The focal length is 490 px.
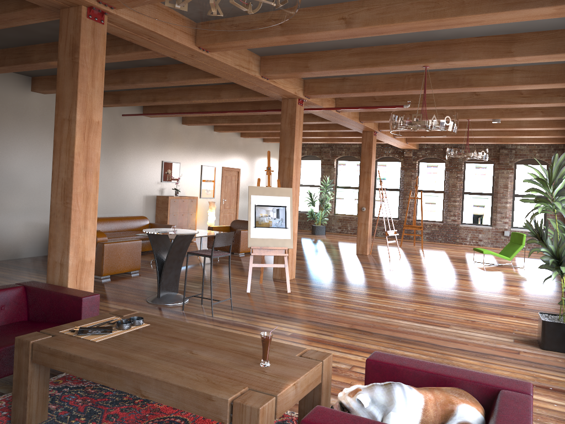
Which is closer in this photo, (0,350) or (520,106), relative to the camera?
(0,350)

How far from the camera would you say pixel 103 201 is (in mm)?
10817

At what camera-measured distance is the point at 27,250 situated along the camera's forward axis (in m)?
9.25

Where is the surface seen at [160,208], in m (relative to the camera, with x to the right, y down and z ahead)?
(-3.06, 0.48, 12.25)

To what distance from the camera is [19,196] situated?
29.7ft

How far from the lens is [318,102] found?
8763 mm

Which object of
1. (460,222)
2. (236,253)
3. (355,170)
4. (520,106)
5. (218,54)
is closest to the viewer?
(218,54)

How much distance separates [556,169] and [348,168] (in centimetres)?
1262

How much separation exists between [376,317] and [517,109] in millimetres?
5584

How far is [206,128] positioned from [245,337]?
11.3 m

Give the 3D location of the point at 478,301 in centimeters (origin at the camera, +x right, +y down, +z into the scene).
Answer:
(295, 169, 736)

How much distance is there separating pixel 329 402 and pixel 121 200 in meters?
9.26

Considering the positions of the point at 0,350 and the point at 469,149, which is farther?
the point at 469,149

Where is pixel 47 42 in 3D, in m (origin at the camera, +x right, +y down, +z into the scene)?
(-3.24, -2.02, 6.74)

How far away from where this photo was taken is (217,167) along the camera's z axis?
47.9ft

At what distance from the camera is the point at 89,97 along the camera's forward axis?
444cm

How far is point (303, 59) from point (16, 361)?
492 cm

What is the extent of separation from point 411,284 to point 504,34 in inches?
179

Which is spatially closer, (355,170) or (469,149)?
(469,149)

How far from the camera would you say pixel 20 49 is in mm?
7006

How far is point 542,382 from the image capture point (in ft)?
13.8

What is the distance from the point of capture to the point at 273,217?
7.50 m

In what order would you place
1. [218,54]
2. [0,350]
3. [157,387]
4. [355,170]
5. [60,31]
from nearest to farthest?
[157,387]
[0,350]
[60,31]
[218,54]
[355,170]
